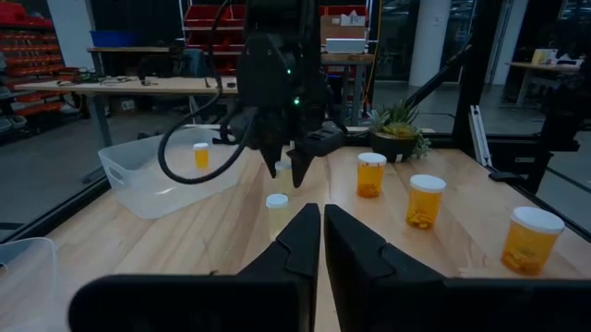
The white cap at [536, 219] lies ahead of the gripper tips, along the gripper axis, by 19.0 centimeters.
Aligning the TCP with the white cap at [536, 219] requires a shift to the right.
